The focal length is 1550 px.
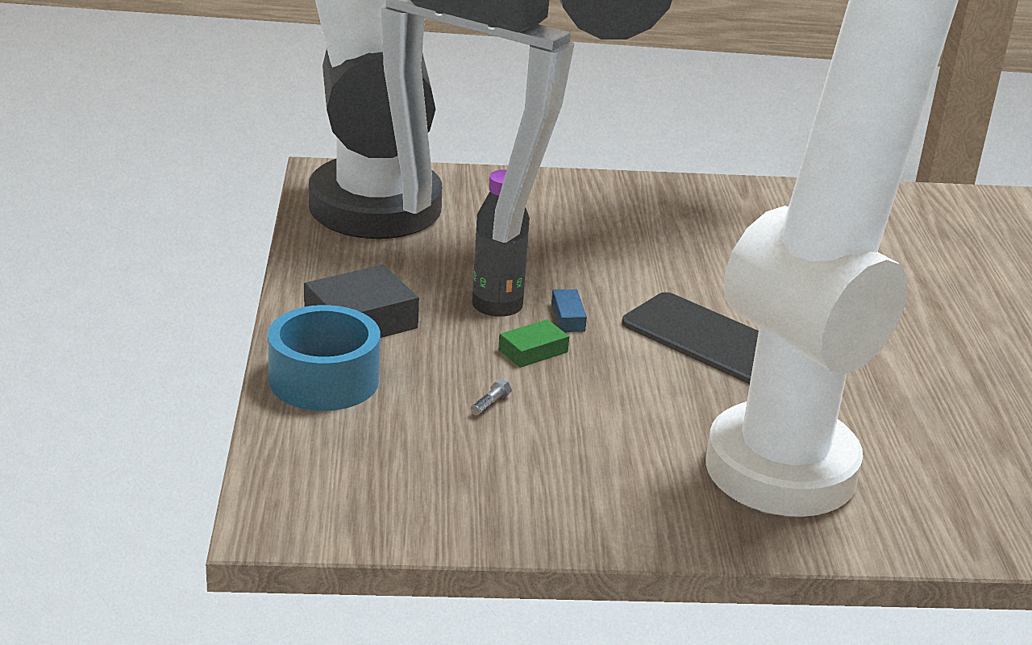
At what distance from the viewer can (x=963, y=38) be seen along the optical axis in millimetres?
2846

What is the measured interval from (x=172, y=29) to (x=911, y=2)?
3721mm

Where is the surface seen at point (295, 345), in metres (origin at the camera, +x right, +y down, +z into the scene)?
(-0.195, 0.020, 1.372)

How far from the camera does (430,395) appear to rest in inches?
53.17

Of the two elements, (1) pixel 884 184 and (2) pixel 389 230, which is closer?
(1) pixel 884 184

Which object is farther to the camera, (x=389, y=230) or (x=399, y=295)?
(x=389, y=230)

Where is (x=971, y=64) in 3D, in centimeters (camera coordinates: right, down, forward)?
(84.4, -47.7, 287.4)

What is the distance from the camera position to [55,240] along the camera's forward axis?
337.7cm

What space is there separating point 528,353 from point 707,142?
274.8cm

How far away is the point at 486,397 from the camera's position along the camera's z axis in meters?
1.33

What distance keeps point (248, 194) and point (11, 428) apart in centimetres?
102.1

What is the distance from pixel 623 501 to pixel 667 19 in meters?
3.52

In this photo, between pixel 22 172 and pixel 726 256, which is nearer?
pixel 726 256

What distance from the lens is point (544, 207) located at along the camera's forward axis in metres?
1.68

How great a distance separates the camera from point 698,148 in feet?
13.17

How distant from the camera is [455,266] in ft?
5.09

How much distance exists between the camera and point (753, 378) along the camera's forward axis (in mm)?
1234
